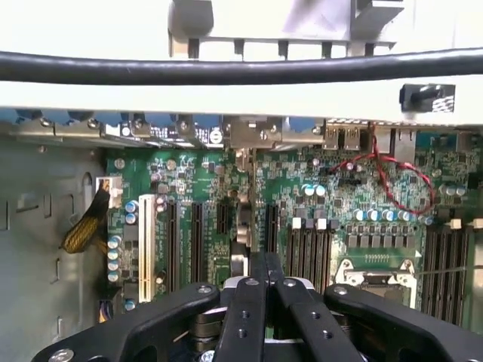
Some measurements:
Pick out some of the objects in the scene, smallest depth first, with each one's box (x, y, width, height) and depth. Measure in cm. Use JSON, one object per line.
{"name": "black cable", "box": [0, 48, 483, 37], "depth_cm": 8.8}
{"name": "green circuit board", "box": [107, 133, 374, 163], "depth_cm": 23.7}

